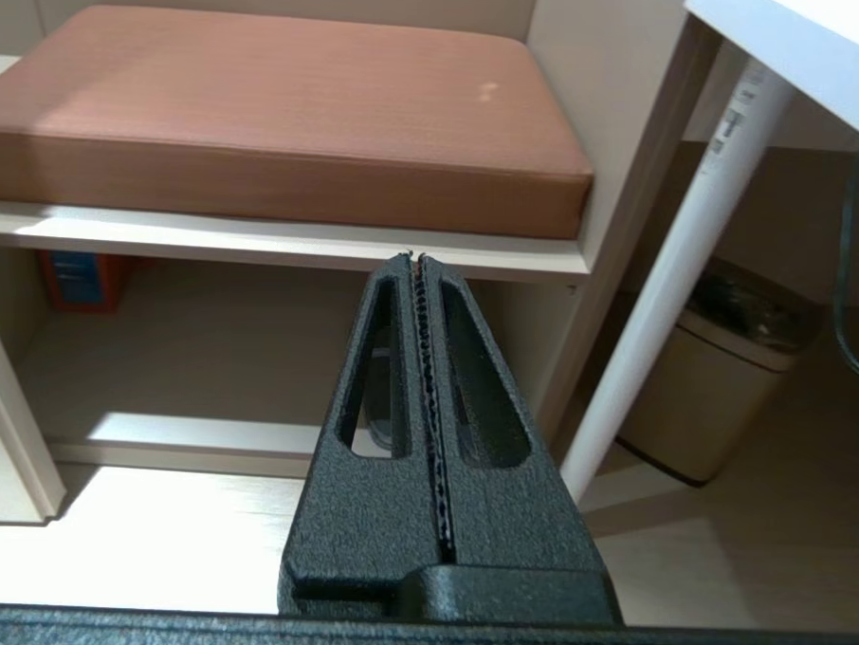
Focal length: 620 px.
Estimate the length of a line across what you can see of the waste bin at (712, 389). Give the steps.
Actual span ≈ 32.2 cm
Endpoints: (669, 472), (771, 281)
Apparent span = sqrt((771 - 669)^2 + (472 - 281)^2) = 217 px
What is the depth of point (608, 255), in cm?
62.7
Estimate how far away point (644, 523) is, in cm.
89.3
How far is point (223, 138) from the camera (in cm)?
63.4
